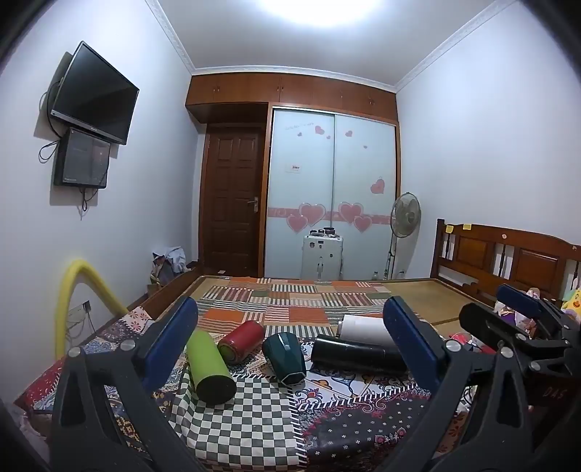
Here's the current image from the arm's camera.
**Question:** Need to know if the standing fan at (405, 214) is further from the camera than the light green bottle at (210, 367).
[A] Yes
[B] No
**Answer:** [A]

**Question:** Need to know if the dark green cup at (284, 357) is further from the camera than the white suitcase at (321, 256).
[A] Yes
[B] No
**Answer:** [B]

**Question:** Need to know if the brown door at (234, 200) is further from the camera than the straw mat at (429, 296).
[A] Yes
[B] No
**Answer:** [A]

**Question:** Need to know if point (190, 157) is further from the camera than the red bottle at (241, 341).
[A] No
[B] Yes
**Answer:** [B]

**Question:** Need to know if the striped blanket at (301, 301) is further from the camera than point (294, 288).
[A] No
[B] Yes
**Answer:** [A]

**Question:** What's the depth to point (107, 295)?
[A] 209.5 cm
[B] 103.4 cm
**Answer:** [B]

